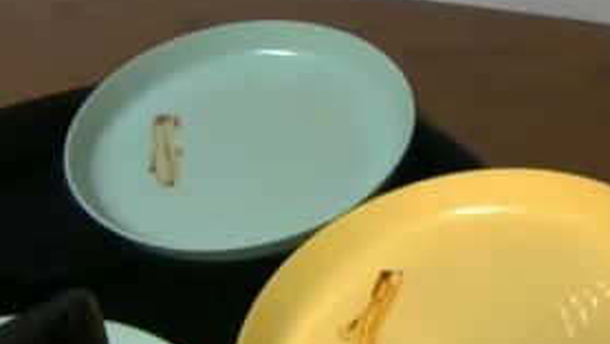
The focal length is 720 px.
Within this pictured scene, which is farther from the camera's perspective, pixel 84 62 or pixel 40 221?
pixel 84 62

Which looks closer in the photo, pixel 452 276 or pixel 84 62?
pixel 452 276

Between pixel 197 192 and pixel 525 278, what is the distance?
0.174 m

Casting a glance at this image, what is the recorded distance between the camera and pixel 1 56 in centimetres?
54.7

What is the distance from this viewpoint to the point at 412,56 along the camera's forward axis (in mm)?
510

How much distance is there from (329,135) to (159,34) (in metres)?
0.215

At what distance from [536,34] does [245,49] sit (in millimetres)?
226

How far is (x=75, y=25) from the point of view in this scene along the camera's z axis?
22.93 inches

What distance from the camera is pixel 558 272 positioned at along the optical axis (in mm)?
292

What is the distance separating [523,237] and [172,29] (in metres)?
0.352

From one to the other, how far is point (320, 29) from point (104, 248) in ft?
0.591

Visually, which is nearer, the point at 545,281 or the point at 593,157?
the point at 545,281

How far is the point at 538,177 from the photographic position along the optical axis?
0.318m

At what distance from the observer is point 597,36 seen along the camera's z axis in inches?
20.40

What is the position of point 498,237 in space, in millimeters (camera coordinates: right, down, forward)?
(88, 30, 317)

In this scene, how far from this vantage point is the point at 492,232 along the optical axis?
1.048 ft

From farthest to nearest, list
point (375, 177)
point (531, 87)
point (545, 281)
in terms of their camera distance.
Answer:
point (531, 87) > point (375, 177) > point (545, 281)

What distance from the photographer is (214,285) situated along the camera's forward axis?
13.49 inches

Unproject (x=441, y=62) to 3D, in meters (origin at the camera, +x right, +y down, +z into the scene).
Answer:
(0.098, -0.078, 0.501)

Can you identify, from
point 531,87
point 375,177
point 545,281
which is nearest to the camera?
point 545,281

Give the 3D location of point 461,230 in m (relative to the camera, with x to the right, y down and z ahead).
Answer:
(0.072, 0.027, 0.325)

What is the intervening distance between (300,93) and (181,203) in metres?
0.104

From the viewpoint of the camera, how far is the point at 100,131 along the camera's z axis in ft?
1.361
